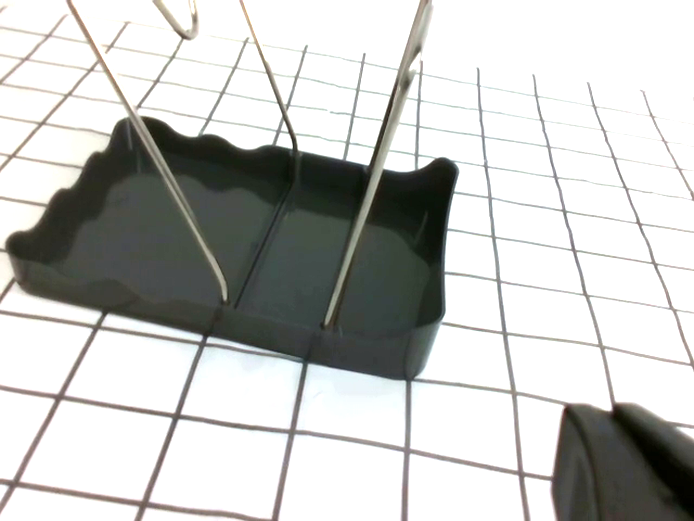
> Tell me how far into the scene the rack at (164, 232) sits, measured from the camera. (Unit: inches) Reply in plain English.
The camera sees the rack at (164, 232) at a depth of 14.9in.
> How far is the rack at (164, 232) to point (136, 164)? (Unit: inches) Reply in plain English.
A straight line from the rack at (164, 232) to point (136, 164) would be 2.6in long.
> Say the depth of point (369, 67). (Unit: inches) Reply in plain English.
Point (369, 67) sits 22.2in from the camera.
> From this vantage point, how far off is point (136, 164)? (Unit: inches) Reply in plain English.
From where the picture was taken, point (136, 164) is about 16.4in away.
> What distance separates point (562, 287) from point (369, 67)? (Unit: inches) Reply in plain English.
Point (562, 287) and point (369, 67) sit about 10.6in from each other.
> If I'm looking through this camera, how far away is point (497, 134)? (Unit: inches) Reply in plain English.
The z-distance from the camera to point (497, 134) is 20.4in.
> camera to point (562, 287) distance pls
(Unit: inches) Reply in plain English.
By my estimate, point (562, 287) is 15.8in from the camera.
